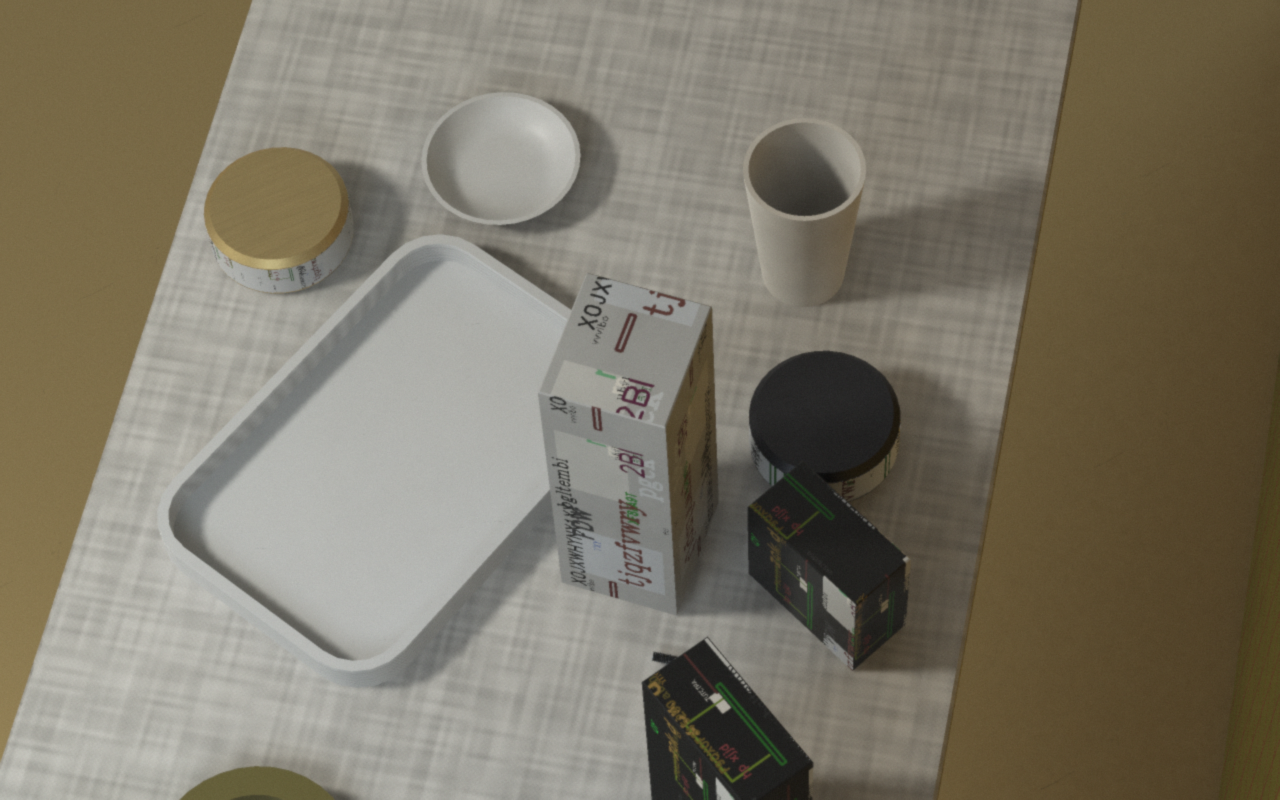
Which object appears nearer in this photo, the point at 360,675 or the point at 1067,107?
the point at 360,675

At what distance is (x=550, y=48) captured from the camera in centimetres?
203.0

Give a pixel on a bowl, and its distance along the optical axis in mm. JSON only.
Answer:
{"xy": [500, 158], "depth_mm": 1987}

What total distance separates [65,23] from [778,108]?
1.126 meters

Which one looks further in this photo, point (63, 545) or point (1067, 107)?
point (1067, 107)

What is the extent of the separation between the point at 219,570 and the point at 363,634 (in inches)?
3.63

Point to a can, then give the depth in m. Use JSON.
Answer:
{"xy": [826, 421], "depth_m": 1.854}

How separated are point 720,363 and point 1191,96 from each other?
42.06 inches

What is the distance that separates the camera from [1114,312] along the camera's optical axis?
2760 millimetres

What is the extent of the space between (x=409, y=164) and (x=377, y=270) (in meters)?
0.091

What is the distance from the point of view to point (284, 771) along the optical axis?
5.816 feet

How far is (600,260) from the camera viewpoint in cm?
195.3

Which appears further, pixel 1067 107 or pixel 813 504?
pixel 1067 107

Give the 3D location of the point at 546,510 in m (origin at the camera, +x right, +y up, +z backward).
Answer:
(-0.053, -0.062, -1.869)

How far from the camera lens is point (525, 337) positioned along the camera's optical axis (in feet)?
6.317

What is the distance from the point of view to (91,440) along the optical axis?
2.735 metres

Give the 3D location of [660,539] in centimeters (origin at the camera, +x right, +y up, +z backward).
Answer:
(1.1, -7.4, -176.1)

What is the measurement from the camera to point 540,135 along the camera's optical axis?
6.530 feet

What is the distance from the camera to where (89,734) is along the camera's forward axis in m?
1.814
